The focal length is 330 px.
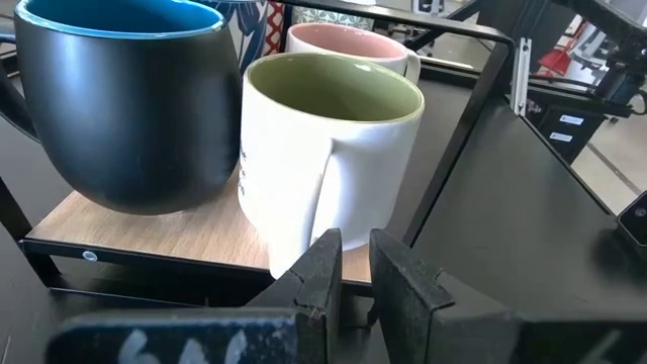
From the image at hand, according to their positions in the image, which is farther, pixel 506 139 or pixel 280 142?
pixel 506 139

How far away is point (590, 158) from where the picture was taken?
2521mm

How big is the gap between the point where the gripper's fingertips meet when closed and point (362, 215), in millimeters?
57

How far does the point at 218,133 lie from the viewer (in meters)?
0.171

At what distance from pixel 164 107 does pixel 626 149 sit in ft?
12.254

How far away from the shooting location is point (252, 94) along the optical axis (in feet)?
0.478

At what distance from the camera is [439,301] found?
0.061m

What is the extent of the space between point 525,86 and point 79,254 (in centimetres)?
67.4

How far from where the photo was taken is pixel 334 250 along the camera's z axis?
0.283ft

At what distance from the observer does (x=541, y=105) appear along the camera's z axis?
665mm

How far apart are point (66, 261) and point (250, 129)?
0.164 metres

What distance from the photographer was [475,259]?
0.275m

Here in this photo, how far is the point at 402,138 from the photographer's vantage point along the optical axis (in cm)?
15.0

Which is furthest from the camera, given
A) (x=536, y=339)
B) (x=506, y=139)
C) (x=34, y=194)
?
(x=506, y=139)

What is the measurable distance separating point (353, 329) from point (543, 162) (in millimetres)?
382

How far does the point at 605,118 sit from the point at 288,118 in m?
0.782

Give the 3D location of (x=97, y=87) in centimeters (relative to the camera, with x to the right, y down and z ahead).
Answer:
(-9.3, -4.0, 13.1)

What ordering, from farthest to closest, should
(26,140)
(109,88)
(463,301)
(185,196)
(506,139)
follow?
(506,139) > (26,140) > (185,196) > (109,88) > (463,301)

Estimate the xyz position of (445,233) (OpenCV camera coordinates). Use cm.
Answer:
(10.7, 4.3, 29.5)

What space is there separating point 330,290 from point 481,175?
0.371m

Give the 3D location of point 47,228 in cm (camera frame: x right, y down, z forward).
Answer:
(-15.6, 2.4, 18.1)

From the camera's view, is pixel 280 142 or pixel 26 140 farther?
pixel 26 140

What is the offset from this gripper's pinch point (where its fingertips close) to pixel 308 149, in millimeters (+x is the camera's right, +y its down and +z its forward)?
(-18, -34, 30)

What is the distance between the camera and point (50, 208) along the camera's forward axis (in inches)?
9.66

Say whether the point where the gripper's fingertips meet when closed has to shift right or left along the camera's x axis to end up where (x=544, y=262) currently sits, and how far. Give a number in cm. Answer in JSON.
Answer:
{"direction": "right", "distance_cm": 18.2}

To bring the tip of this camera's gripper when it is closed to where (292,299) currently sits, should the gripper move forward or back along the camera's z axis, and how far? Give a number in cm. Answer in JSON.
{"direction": "back", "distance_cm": 4.8}

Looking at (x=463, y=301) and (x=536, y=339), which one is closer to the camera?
(x=536, y=339)
